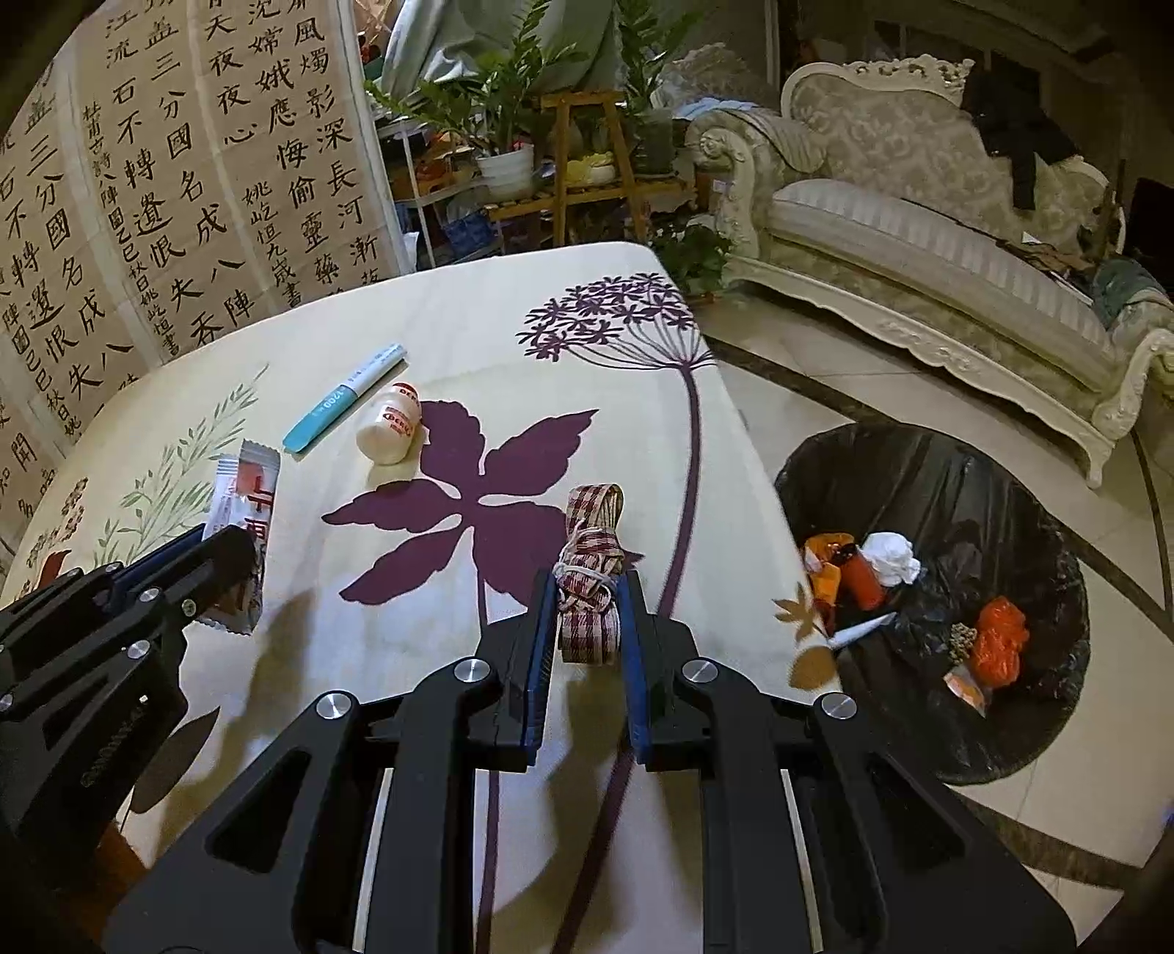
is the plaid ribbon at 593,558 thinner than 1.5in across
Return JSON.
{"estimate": true}
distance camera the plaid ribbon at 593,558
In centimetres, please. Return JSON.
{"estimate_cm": 12}
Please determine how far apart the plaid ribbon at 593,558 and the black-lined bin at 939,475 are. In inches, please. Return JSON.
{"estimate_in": 13}
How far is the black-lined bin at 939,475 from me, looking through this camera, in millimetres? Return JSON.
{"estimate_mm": 285}
